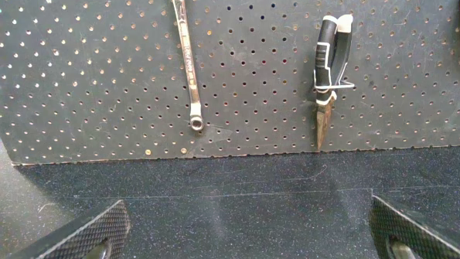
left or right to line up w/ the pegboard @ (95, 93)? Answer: left
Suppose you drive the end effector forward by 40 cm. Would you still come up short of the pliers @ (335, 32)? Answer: no
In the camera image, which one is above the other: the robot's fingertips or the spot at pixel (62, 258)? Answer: the robot's fingertips
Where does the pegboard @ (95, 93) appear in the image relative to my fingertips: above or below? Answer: above
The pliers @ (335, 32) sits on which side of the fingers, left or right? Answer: right
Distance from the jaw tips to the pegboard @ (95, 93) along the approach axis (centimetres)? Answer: 23 cm
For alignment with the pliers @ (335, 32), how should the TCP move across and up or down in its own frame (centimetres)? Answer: right 9 cm / up 4 cm
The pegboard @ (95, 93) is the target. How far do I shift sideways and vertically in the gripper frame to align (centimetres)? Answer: left 21 cm / down 4 cm
